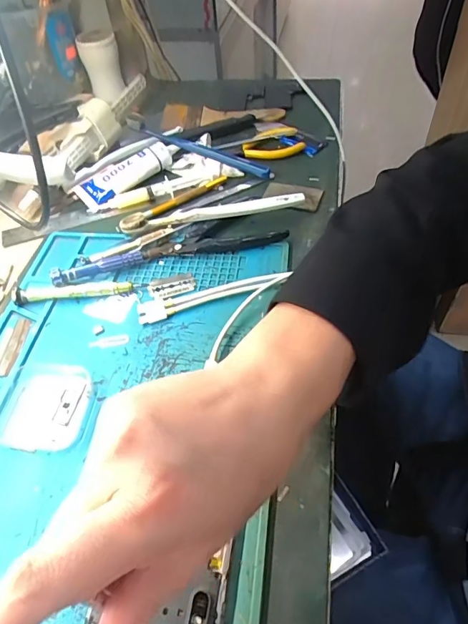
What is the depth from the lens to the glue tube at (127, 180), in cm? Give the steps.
Edges: (82, 202), (172, 150)
Real size parallel to the image plane ~ 11.9 cm
Size in pixels = sqrt((172 - 82)**2 + (202 - 150)**2) = 104 px
Focal length ~ 440 px
Distance from the camera = focal length * real size / size in pixels = 440 * 11.9 / 104 = 50.3 cm
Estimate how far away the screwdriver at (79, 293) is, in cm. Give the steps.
Edges: (11, 297), (145, 287)
Real size parallel to the image plane ~ 12.2 cm
Size in pixels = sqrt((145 - 11)**2 + (297 - 287)**2) = 134 px
Distance from the camera = focal length * real size / size in pixels = 440 * 12.2 / 134 = 40.1 cm
